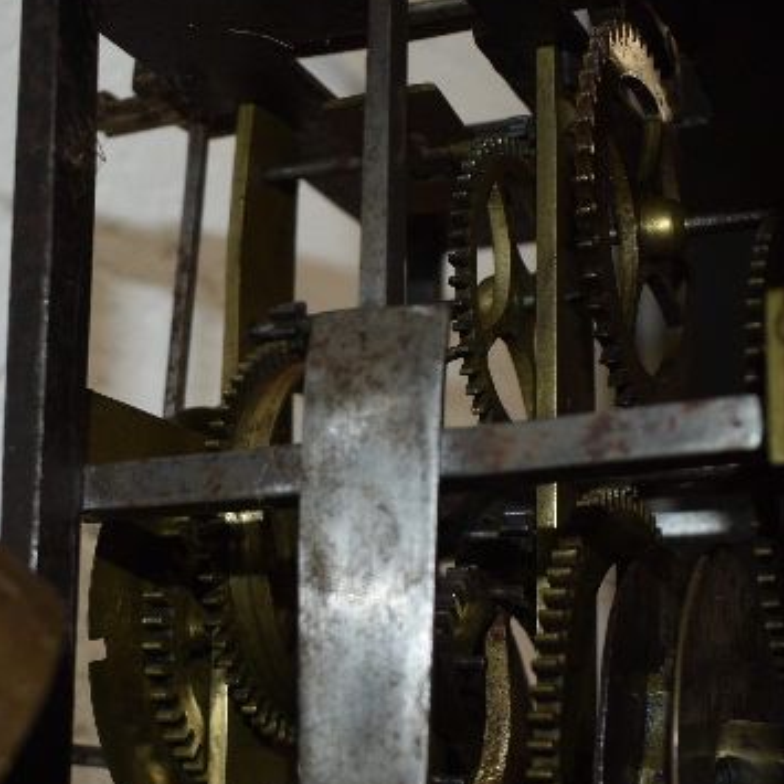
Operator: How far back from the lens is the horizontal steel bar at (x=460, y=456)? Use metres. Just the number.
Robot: 0.351
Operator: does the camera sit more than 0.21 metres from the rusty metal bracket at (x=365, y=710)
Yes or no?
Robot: Yes
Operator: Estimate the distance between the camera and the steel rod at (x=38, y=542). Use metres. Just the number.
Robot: 0.377
